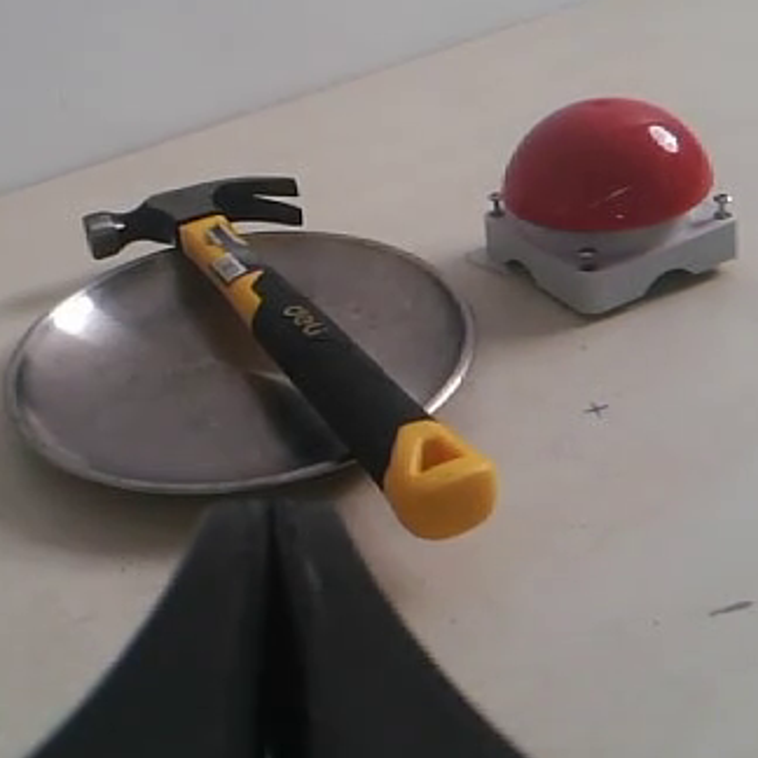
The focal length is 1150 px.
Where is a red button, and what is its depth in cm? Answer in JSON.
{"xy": [607, 162], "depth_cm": 50.7}
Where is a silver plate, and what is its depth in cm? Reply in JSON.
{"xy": [143, 389], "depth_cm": 50.6}
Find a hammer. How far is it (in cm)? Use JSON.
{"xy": [436, 478], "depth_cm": 35.9}
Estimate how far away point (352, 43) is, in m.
0.809
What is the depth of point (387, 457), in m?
0.372
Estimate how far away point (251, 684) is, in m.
0.084
